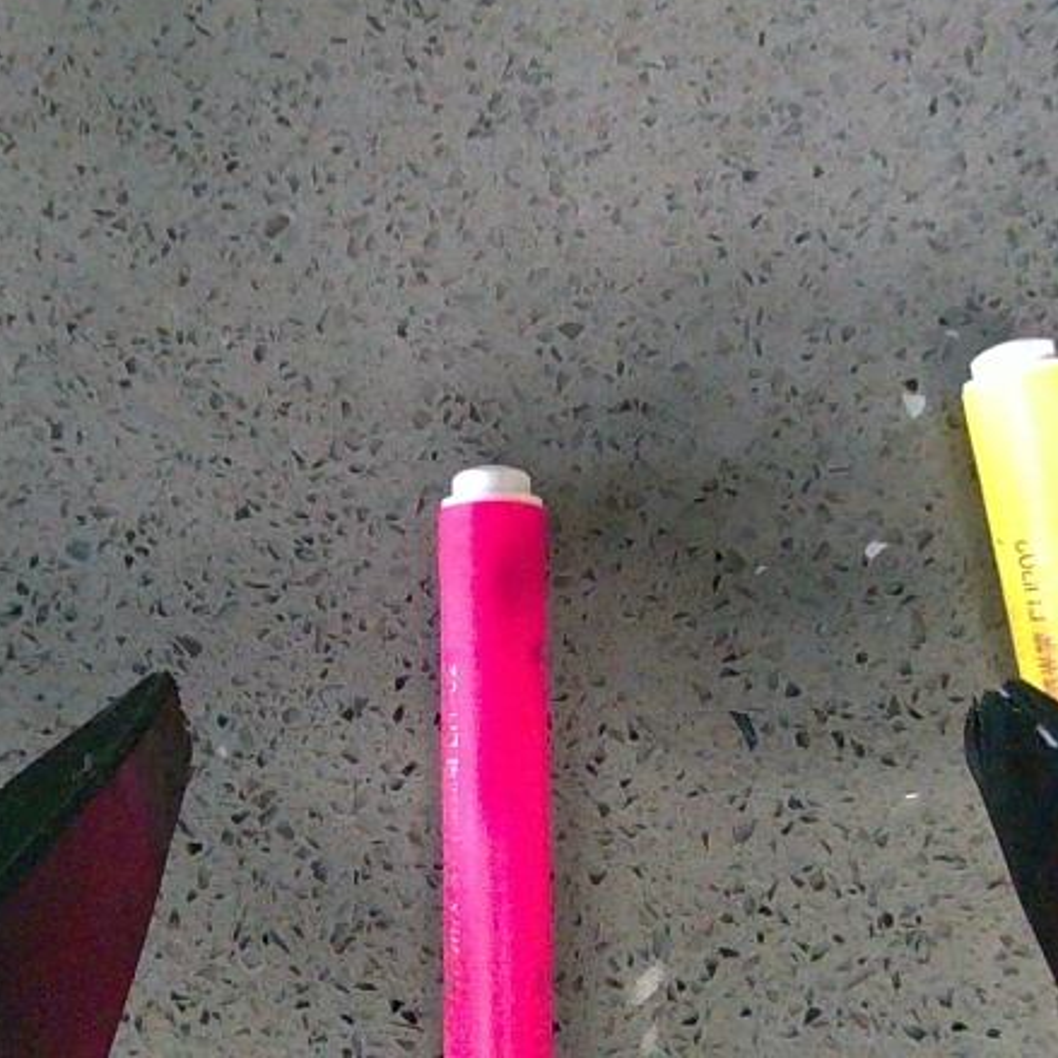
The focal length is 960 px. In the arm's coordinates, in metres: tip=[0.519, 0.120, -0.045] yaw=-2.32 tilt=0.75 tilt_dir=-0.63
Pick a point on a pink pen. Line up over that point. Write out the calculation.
Pink pen: at (495, 750)
Spot straight below the gripper: (564, 706)
Error right in the picture ≈ -0.009 m
Error up in the picture ≈ -0.006 m
Picture right, in the arm's axes = (cos(yaw), sin(yaw)) = (cos(-2.32), sin(-2.32)) = (-0.681, -0.732)
Picture up, in the arm's axes = (-sin(yaw), cos(yaw)) = (0.732, -0.681)
Move = error right * picture right + error up * picture up = -0.009 * (-0.681, -0.732) + (-0.006) * (0.732, -0.681) = (0.002, 0.011) m
Goal = tip + move = (0.519, 0.120) + (0.002, 0.011) = (0.521, 0.131) m
Length of the move = sqrt(0.002^2 + 0.011^2) = 0.011 m
Lined up before moving (within 0.02 m)? 0.011 < 0.02, so yes
